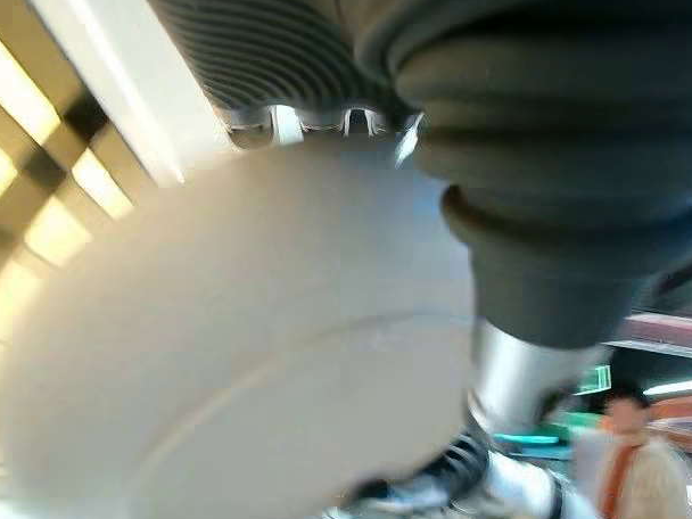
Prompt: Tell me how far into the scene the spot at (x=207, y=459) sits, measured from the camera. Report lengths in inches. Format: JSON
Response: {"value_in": 5.0}

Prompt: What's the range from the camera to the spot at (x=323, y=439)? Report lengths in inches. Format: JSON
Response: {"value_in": 6.2}

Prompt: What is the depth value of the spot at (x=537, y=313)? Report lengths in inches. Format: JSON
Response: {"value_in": 2.7}

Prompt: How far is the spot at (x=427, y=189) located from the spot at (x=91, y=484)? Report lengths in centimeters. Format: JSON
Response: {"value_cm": 12.2}

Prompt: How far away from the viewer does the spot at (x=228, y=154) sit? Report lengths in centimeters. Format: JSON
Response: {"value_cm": 10.7}

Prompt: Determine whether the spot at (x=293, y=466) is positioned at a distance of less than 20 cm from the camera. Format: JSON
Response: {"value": true}

